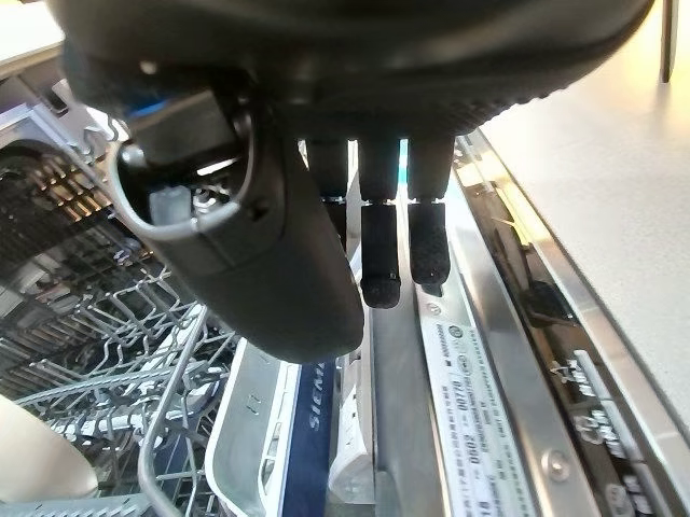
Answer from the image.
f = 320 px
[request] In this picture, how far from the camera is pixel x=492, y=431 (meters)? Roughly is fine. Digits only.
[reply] 0.13
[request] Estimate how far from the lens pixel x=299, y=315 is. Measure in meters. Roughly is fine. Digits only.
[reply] 0.07
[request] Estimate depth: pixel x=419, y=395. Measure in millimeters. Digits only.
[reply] 143
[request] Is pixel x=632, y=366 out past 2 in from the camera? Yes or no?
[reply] Yes
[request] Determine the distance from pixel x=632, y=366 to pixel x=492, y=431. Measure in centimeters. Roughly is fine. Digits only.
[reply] 7
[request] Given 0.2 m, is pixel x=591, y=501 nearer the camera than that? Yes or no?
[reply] Yes
